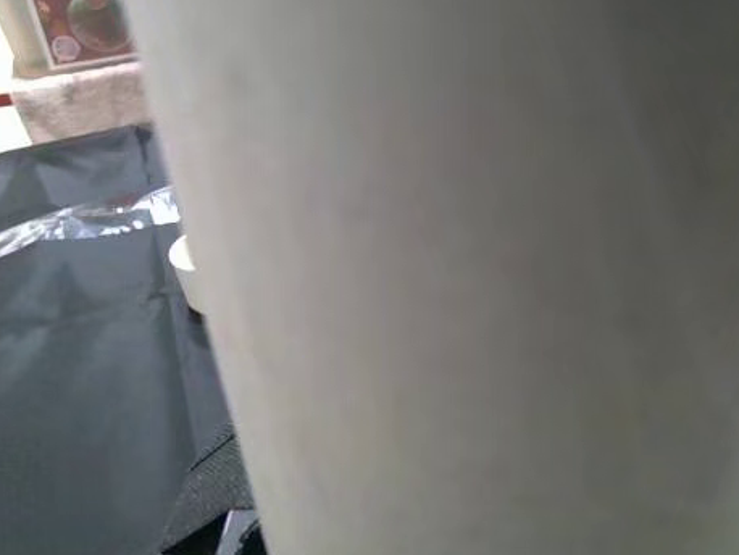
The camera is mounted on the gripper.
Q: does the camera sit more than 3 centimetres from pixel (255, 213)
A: Yes
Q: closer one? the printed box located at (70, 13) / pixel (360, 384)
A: Pixel (360, 384)
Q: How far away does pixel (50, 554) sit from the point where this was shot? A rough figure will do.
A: 25 centimetres
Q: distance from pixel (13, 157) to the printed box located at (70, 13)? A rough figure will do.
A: 35 centimetres
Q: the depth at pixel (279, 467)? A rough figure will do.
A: 6 centimetres
